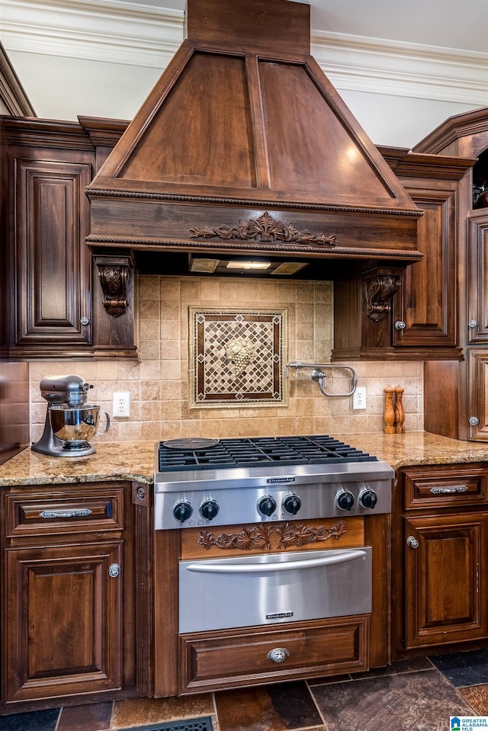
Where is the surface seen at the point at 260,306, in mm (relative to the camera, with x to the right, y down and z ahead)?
(91, -330, 2436)

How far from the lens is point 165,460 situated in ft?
5.91

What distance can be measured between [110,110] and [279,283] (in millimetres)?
1302

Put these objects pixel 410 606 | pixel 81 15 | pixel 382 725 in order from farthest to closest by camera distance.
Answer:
1. pixel 81 15
2. pixel 410 606
3. pixel 382 725

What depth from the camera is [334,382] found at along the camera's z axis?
2535 mm

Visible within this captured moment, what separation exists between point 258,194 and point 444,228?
3.66 feet

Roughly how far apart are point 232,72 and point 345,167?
0.65m

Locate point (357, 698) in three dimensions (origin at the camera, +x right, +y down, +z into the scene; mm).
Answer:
(448, 1318, 1734)

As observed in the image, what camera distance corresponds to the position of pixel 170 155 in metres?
1.78

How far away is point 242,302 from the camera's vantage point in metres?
2.41

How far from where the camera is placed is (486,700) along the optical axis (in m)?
1.71

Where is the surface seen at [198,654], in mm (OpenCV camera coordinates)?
(-172, 1094, 1659)

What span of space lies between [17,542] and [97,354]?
823 mm

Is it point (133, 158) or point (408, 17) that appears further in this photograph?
point (408, 17)

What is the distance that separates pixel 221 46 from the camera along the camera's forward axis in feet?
6.36

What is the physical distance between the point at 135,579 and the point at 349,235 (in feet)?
5.45

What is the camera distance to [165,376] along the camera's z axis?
2344mm

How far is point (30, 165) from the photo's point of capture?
1942 millimetres

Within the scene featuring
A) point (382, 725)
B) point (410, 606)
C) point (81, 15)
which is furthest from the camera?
point (81, 15)

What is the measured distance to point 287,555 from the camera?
5.66 ft

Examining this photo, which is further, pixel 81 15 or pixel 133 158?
pixel 81 15

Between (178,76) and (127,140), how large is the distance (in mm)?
392
